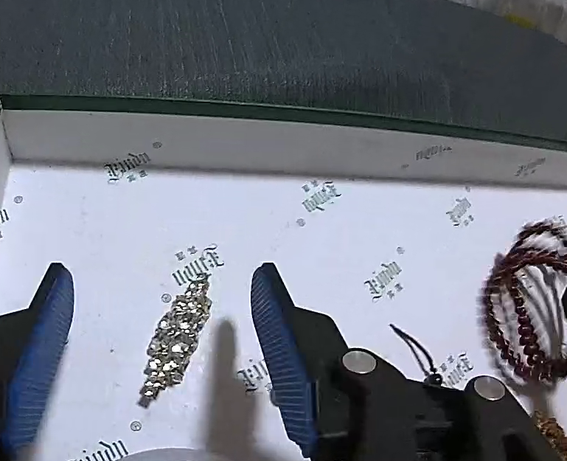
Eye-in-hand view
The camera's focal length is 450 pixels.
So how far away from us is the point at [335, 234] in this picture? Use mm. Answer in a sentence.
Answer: That's 178 mm.
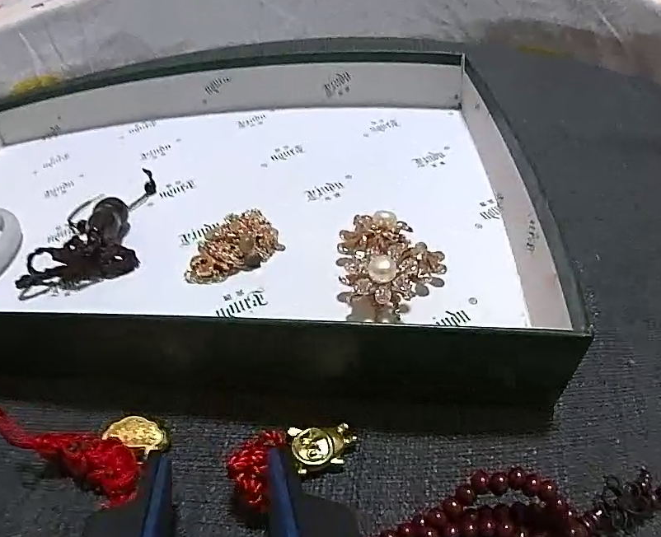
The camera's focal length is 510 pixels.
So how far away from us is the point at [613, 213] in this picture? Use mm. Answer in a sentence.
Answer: That's 217 mm.
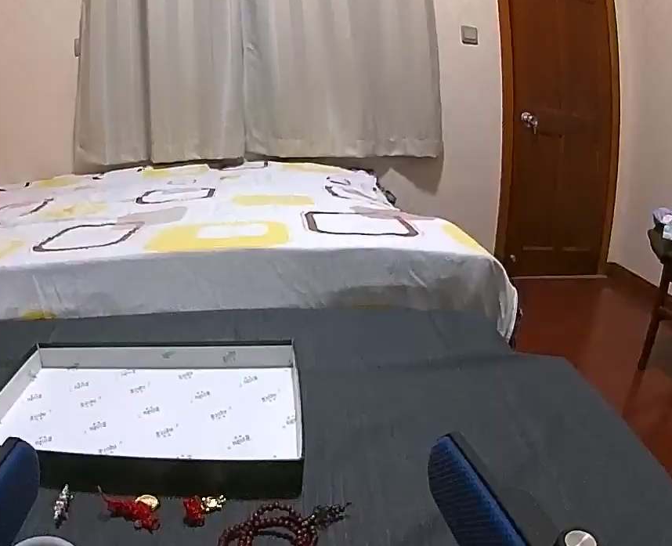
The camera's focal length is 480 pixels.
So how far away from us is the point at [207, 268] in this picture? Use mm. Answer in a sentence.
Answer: That's 764 mm.
